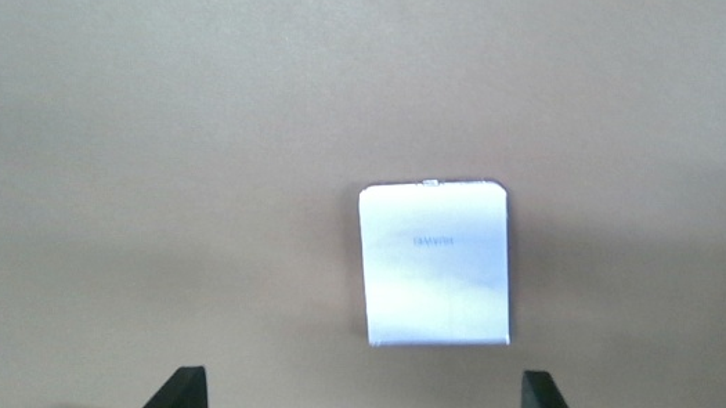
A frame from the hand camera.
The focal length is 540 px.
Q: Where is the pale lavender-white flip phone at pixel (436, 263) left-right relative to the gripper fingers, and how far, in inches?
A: right 1.1
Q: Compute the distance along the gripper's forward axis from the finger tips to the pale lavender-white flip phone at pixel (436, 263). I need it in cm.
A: 10.8
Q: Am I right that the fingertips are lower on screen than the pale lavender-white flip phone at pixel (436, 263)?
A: yes
